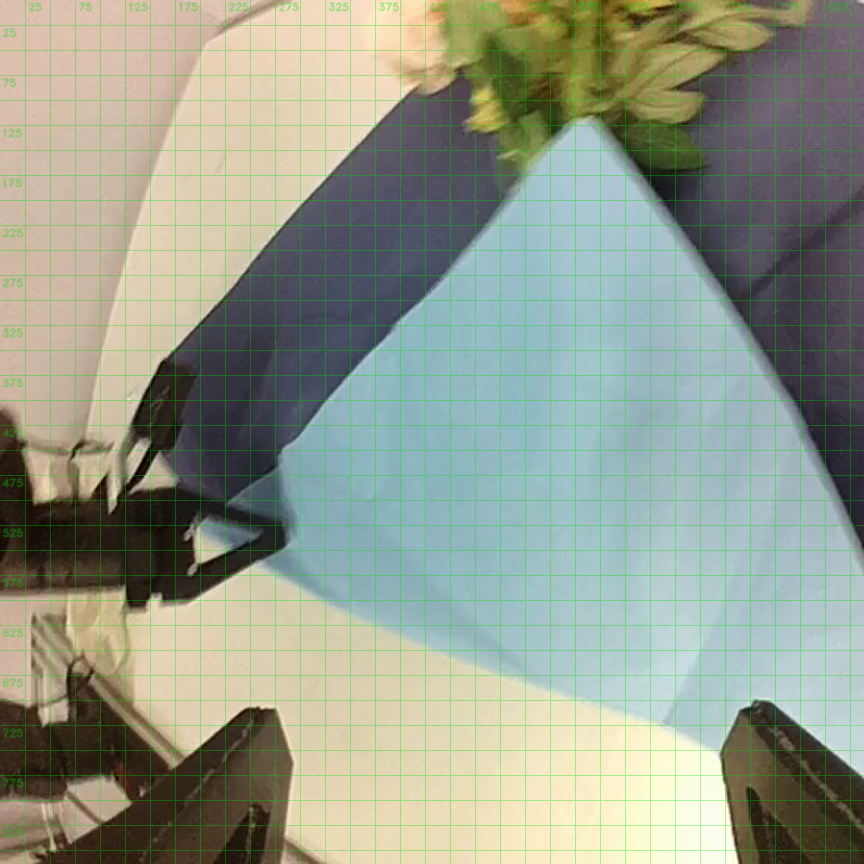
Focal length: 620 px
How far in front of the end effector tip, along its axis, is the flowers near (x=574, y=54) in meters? The forward offset of the flowers near (x=574, y=54) from the gripper's fingertips along the approach axis is 0.250 m.
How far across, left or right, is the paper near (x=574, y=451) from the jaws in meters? Seen from the wrist camera, the paper near (x=574, y=451) is offset from the fingertips by 0.032 m right.
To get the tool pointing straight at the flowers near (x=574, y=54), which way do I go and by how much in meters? Pointing the fingers straight at the flowers near (x=574, y=54) calls for a shift of 0.032 m right and 0.134 m up.
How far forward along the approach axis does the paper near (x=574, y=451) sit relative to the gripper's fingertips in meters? Along the gripper's pointing direction, the paper near (x=574, y=451) lies ahead of the fingertips by 0.199 m.
